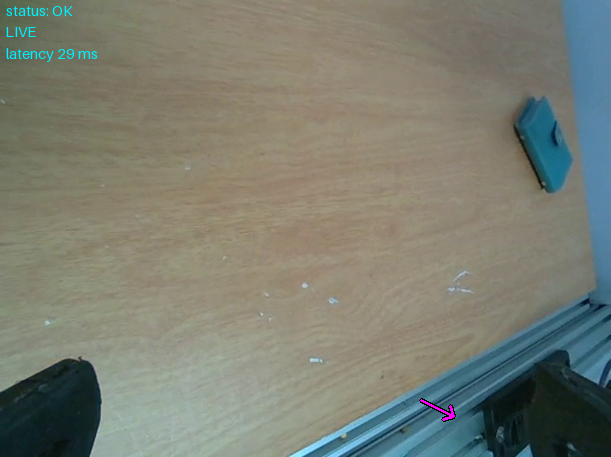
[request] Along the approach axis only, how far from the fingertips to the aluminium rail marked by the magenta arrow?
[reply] 9.6 inches
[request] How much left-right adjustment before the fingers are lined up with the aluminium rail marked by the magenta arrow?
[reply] 5.3 inches to the right
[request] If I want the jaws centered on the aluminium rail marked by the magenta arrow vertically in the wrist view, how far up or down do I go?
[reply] 11.2 inches down
